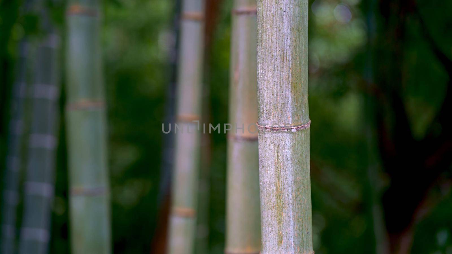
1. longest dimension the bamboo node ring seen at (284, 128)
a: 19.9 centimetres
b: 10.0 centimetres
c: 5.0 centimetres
b: 10.0 centimetres
